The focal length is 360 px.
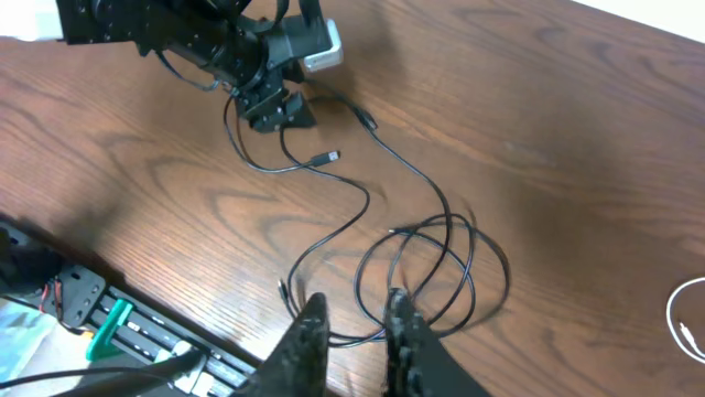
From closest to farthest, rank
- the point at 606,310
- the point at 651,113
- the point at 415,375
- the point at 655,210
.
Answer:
1. the point at 415,375
2. the point at 606,310
3. the point at 655,210
4. the point at 651,113

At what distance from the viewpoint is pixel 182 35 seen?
299mm

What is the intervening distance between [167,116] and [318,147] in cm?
25.3

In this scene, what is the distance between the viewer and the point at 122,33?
26.0 cm

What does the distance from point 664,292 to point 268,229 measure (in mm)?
548

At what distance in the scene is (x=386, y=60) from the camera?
590 mm

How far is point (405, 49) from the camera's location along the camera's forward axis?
59.5cm

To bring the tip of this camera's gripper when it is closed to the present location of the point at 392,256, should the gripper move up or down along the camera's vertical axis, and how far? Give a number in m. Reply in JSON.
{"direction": "down", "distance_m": 0.048}

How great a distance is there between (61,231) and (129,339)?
0.205 metres

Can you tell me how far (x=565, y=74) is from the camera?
57.3cm

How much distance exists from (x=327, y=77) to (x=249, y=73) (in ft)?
0.785

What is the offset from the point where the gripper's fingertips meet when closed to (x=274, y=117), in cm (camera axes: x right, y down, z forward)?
(-8.3, -12.3, 30.4)

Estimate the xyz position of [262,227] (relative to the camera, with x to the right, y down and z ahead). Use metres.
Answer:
(-0.125, 0.044, 0.518)

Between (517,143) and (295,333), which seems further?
(517,143)

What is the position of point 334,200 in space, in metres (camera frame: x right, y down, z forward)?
(-0.022, 0.005, 0.527)

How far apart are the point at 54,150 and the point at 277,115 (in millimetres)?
423

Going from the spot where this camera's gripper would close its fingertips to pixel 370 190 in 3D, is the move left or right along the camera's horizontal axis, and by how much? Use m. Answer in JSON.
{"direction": "right", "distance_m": 0.032}

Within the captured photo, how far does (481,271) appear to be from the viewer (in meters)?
0.491

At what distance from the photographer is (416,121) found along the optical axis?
1.829 ft

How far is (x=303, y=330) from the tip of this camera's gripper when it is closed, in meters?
0.025

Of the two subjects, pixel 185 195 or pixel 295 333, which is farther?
pixel 185 195

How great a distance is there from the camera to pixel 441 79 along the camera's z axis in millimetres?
577

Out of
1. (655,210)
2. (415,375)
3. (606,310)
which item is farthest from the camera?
(655,210)

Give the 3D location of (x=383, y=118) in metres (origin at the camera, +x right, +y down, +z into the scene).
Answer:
(0.054, -0.123, 0.561)

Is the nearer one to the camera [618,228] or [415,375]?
[415,375]

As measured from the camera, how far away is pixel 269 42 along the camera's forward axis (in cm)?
36.4

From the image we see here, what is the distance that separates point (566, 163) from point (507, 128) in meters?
0.100
